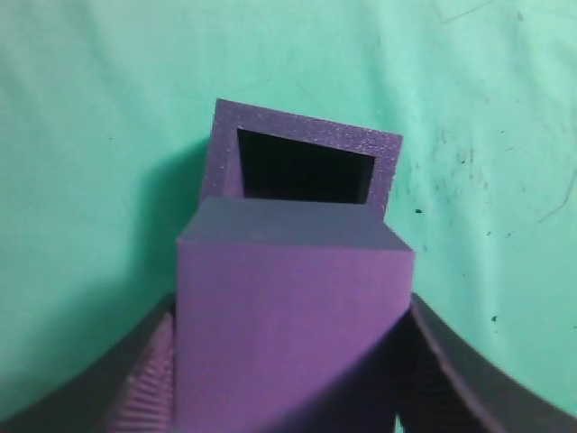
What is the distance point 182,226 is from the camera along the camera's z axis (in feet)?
0.91

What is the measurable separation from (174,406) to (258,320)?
0.03 meters

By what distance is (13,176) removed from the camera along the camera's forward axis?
282 millimetres

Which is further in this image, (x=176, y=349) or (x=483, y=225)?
(x=483, y=225)

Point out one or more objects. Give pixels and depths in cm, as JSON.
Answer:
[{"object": "cube groove", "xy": [306, 170], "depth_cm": 25.6}, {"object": "cube block", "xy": [294, 325], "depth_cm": 10.2}]

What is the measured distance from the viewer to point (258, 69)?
0.26 metres

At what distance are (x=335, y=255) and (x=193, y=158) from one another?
0.621 ft

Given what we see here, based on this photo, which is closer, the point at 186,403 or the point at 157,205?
the point at 186,403

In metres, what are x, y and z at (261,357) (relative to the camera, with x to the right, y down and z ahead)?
(-0.007, 0.037, 0.104)

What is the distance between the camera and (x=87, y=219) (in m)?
0.28

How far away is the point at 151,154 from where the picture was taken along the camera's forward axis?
10.77 inches

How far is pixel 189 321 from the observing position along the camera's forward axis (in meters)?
0.10

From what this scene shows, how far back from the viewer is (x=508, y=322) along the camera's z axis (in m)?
0.27

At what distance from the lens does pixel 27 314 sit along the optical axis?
292 mm

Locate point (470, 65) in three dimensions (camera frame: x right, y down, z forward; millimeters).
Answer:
(102, -76, 253)

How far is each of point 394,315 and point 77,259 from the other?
0.24 metres

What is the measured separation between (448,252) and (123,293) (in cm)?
20.4

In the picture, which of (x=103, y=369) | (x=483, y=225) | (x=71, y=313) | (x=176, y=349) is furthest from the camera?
(x=71, y=313)
